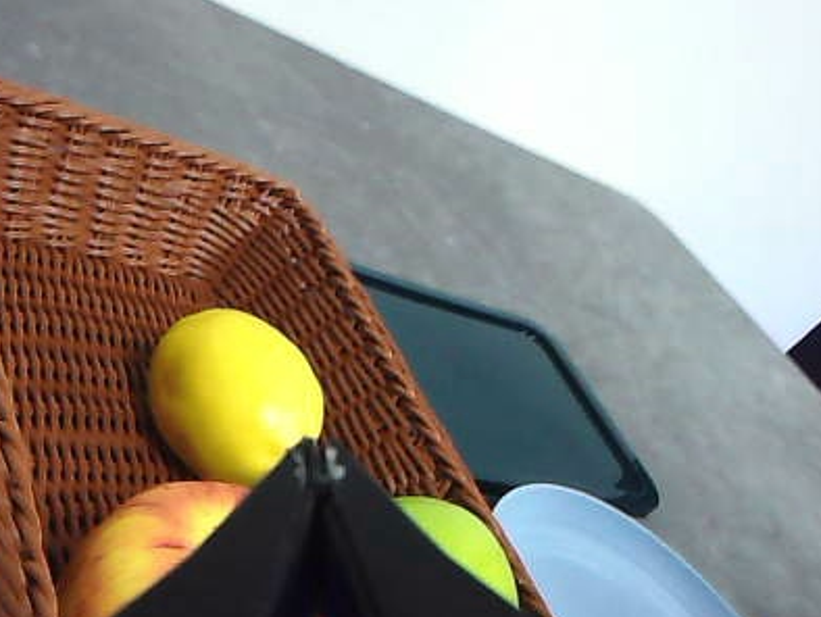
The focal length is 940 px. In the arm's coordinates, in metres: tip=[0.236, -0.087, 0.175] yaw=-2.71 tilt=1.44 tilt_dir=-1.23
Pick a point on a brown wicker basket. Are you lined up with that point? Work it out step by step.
Brown wicker basket: pixel (34, 259)
Going straight down, the gripper lands: below the picture
Error right in the picture ≈ -0.046 m
Error up in the picture ≈ 0.245 m
Picture right, in the arm's axes = (cos(yaw), sin(yaw)) = (cos(-2.71), sin(-2.71)) = (-0.908, -0.418)
Picture up, in the arm's axes = (-sin(yaw), cos(yaw)) = (0.418, -0.908)
Move = error right × picture right + error up × picture up = -0.046 × (-0.908, -0.418) + 0.245 × (0.418, -0.908) = (0.144, -0.203) m
Target = tip + move = (0.236, -0.087) + (0.144, -0.203) = (0.380, -0.290) m
Length of the move = √(0.144² + (-0.203)²) = 0.249 m
Lined up (within 0.02 m)? 0.249 ≥ 0.02, so no
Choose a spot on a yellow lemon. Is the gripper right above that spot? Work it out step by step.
Yellow lemon: pixel (234, 392)
Going straight down, the gripper lands: below the picture
Error right in the picture ≈ 0.032 m
Error up in the picture ≈ 0.161 m
Picture right, in the arm's axes = (cos(yaw), sin(yaw)) = (cos(-2.71), sin(-2.71)) = (-0.908, -0.418)
Picture up, in the arm's axes = (-sin(yaw), cos(yaw)) = (0.418, -0.908)
Move = error right × picture right + error up × picture up = 0.032 × (-0.908, -0.418) + 0.161 × (0.418, -0.908) = (0.038, -0.160) m
Target = tip + move = (0.236, -0.087) + (0.038, -0.160) = (0.274, -0.247) m
Length of the move = √(0.038² + (-0.160)²) = 0.164 m
Lined up (within 0.02 m)? 0.164 ≥ 0.02, so no
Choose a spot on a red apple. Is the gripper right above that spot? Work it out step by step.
Red apple: pixel (146, 549)
Going straight down, the gripper lands: below the picture
Error right in the picture ≈ 0.009 m
Error up in the picture ≈ 0.064 m
Picture right, in the arm's axes = (cos(yaw), sin(yaw)) = (cos(-2.71), sin(-2.71)) = (-0.908, -0.418)
Picture up, in the arm's axes = (-sin(yaw), cos(yaw)) = (0.418, -0.908)
Move = error right × picture right + error up × picture up = 0.009 × (-0.908, -0.418) + 0.064 × (0.418, -0.908) = (0.019, -0.062) m
Target = tip + move = (0.236, -0.087) + (0.019, -0.062) = (0.255, -0.149) m
Length of the move = √(0.019² + (-0.062)²) = 0.065 m
Lined up (within 0.02 m)? 0.065 ≥ 0.02, so no
